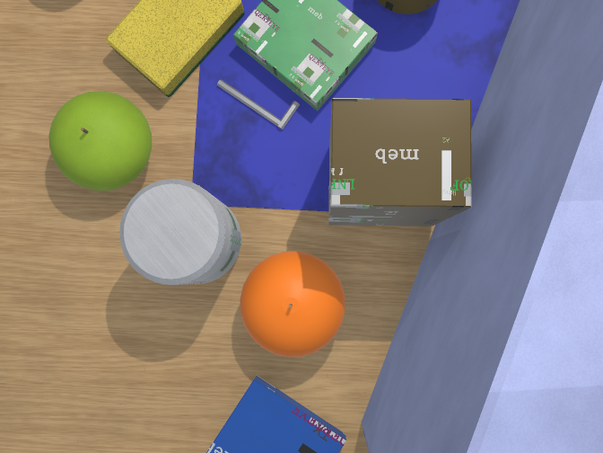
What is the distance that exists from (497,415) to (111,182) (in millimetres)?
389

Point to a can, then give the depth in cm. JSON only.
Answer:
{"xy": [179, 234], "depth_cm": 50.2}

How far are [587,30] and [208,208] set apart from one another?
0.272 m

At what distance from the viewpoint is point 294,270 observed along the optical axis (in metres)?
0.540

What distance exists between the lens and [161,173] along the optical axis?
2.028ft

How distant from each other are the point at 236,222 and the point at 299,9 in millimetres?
183

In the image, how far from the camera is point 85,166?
55.3 centimetres

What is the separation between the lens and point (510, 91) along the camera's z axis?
483 mm

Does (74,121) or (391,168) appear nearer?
(391,168)

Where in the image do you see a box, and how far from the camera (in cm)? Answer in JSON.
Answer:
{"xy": [306, 44], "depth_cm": 59.3}

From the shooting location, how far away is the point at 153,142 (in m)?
0.620

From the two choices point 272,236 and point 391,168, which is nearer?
point 391,168

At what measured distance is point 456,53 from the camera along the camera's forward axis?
2.024 ft

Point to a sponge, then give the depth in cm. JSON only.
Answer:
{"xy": [172, 37], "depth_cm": 59.5}

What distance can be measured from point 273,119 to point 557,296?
15.05 inches

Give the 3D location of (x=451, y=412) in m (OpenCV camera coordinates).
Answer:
(0.065, 0.080, 0.309)

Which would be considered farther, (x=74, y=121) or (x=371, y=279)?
(x=371, y=279)

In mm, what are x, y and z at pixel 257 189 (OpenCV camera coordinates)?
(-38, -32, 613)

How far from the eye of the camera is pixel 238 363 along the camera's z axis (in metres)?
0.605

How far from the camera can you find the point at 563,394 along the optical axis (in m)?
0.265
